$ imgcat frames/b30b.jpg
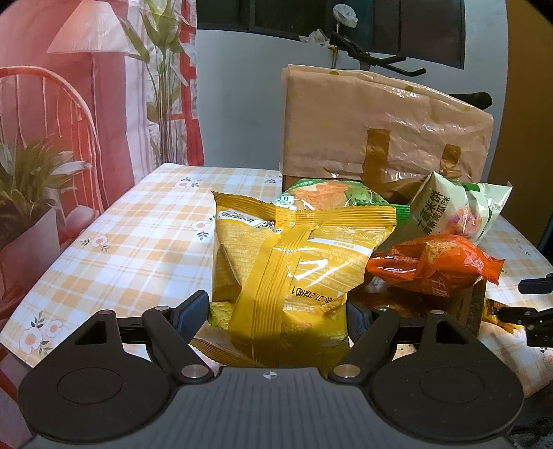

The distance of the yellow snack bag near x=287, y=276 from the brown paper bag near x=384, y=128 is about 236 mm.
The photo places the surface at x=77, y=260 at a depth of 291 mm.
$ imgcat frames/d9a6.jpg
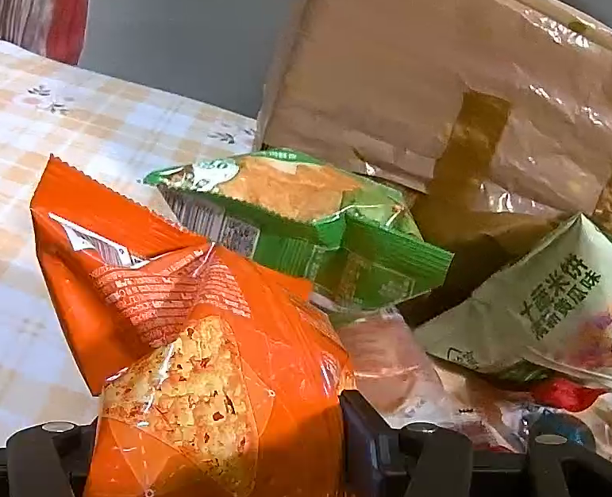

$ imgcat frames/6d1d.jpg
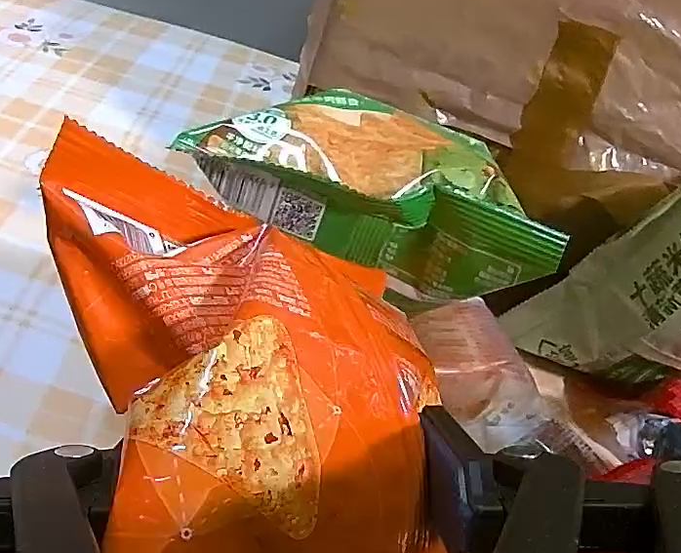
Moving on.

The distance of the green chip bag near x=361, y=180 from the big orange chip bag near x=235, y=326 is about 117 mm.
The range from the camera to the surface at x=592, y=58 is 300 mm.
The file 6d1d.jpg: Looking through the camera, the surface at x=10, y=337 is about 266 mm away.
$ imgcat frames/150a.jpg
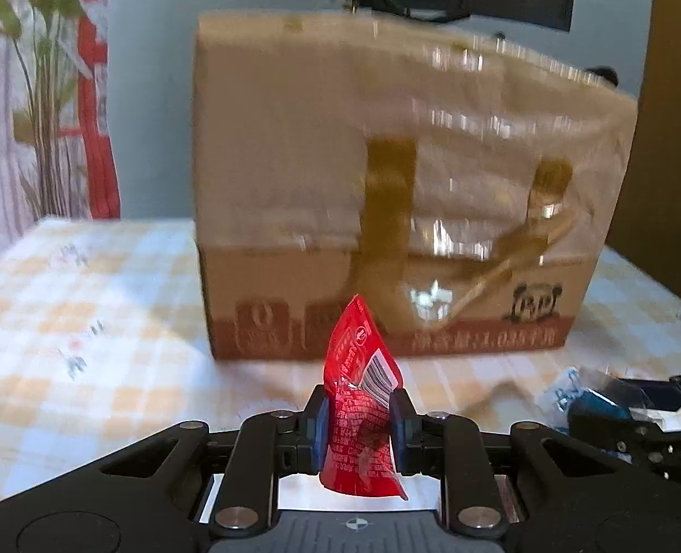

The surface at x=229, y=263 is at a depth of 243 mm.
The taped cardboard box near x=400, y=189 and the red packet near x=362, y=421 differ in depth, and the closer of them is the red packet.
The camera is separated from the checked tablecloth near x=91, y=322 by 304 mm.
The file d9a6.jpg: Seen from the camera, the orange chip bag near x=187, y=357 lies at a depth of 115 mm.
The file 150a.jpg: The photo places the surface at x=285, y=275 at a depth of 251 mm.
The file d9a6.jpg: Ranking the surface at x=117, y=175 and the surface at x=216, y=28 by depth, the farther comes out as the surface at x=216, y=28.
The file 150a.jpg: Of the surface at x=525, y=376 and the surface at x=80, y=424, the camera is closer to the surface at x=80, y=424.
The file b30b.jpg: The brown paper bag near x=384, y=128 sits 261 mm from the camera.
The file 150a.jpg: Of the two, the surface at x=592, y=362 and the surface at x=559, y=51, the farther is the surface at x=559, y=51.
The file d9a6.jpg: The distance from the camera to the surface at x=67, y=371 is 263 mm.
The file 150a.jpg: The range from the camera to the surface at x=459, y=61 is 197 mm.
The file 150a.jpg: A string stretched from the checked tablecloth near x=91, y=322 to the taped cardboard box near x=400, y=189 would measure 271 mm.
